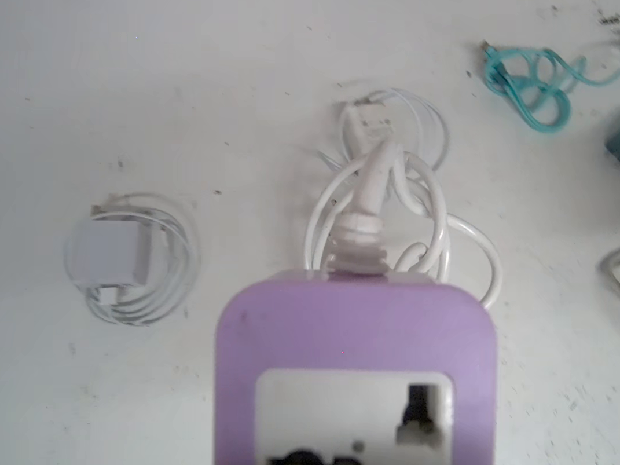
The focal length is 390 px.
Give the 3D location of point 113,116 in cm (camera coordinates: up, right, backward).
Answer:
(10.7, -19.4, -42.1)

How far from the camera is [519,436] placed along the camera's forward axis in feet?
0.998

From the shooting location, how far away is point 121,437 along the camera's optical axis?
1.082 ft

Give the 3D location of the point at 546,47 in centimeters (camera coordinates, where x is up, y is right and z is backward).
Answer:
(18.7, 25.9, -41.4)

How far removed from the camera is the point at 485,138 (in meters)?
0.387

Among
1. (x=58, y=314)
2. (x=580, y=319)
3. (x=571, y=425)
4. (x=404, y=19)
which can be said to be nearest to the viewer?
(x=571, y=425)

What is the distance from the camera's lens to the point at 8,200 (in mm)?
402

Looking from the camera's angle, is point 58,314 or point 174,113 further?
point 174,113

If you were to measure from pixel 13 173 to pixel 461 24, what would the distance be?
47.9 centimetres

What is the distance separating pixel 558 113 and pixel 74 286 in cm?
49.6

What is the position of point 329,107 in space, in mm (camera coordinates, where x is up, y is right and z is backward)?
(118, 23, -408)

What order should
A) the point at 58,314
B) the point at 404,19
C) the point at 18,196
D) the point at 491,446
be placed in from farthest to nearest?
the point at 404,19, the point at 18,196, the point at 58,314, the point at 491,446

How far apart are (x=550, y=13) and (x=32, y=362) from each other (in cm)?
61.1

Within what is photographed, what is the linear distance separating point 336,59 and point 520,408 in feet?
1.196

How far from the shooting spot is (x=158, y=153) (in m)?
0.406

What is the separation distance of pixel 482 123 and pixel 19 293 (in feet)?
1.520

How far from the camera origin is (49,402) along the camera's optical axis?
343 millimetres

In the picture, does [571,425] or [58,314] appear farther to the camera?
[58,314]

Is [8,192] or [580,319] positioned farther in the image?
[8,192]

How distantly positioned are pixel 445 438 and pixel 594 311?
35.8cm

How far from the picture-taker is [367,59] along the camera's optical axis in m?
0.423

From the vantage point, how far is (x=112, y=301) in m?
0.353

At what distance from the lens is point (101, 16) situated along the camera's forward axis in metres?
0.459
